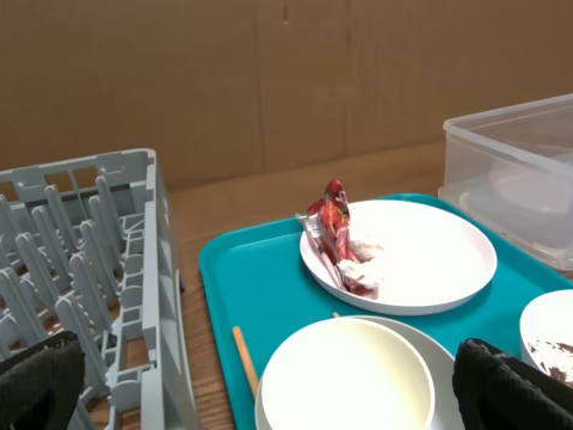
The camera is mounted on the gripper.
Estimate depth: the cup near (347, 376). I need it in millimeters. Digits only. 187
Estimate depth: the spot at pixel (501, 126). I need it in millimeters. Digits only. 496
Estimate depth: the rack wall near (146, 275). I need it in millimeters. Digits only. 243
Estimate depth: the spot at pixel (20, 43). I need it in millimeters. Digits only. 454
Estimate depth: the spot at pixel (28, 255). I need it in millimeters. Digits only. 323
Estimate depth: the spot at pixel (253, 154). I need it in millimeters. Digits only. 621
